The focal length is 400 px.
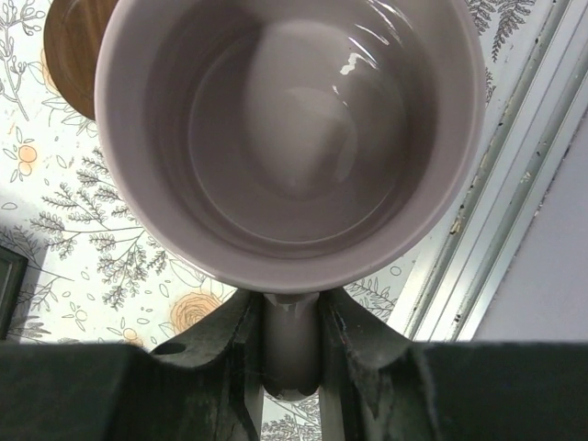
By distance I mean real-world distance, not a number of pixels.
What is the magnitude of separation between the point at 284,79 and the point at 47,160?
0.674 ft

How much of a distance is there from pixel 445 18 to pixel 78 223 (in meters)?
0.250

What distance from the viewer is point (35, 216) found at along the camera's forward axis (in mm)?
264

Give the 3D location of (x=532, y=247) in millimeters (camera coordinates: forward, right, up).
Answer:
(271, 164, -19)

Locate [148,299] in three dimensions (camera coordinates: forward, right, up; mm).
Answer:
(264, -97, -52)

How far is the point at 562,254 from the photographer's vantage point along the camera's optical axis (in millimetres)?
259

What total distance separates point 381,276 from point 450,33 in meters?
0.168

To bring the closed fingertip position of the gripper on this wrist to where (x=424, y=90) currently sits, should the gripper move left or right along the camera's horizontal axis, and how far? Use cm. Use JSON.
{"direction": "right", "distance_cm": 3.6}

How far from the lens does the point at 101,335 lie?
27.2cm

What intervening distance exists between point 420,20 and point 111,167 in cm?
8.5

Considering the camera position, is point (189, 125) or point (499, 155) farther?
point (499, 155)

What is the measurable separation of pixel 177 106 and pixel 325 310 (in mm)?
72

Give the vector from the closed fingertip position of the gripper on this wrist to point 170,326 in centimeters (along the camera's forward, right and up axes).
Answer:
(11.6, -8.2, -5.1)

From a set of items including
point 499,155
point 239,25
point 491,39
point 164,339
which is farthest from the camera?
point 164,339

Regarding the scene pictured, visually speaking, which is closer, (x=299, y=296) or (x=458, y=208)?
(x=299, y=296)

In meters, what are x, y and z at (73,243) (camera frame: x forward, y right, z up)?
(0.264, -0.148, -0.016)

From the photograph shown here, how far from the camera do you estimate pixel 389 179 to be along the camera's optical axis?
0.405 ft

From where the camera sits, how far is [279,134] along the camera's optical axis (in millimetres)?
128

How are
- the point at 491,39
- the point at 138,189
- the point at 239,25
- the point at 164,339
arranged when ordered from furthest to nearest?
the point at 164,339, the point at 491,39, the point at 239,25, the point at 138,189

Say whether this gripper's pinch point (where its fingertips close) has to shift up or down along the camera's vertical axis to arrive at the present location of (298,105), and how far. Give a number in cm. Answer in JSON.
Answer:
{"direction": "up", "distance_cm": 5.7}

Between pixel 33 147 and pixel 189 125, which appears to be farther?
pixel 33 147

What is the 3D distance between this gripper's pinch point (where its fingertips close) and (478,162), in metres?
0.158

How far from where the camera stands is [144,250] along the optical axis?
0.849ft

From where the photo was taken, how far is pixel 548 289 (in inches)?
10.24

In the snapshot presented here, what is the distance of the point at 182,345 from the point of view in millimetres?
72

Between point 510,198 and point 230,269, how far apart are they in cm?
23.7

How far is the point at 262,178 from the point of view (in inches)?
5.10
